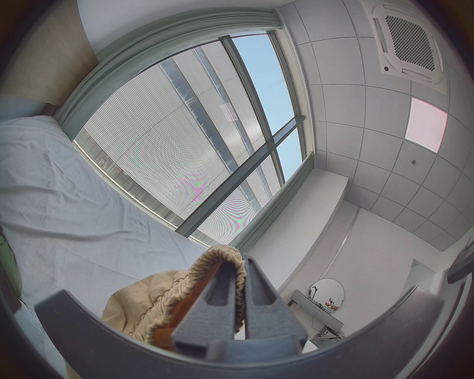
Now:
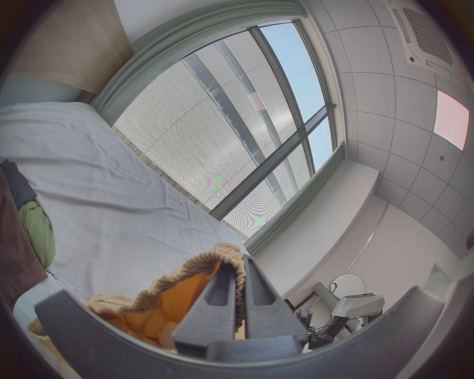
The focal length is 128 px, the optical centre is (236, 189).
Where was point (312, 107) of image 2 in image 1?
[281, 119]
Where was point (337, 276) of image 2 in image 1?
[314, 282]
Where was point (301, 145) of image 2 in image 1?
[270, 156]
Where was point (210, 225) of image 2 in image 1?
[175, 244]
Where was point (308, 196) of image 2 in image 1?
[279, 206]
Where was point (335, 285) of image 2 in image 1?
[315, 288]
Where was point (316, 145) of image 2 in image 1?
[285, 156]
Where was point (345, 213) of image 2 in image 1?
[316, 221]
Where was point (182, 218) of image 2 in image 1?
[140, 241]
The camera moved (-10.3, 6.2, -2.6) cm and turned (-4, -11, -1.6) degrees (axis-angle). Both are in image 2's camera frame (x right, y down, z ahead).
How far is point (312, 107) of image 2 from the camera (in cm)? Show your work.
In image 1: (281, 119)
Lens distortion: too large to triangulate
Depth by eye ≈ 157.6 cm
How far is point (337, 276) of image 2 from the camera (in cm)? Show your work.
In image 1: (314, 282)
Lens distortion: too large to triangulate
Depth by eye ≈ 162.3 cm
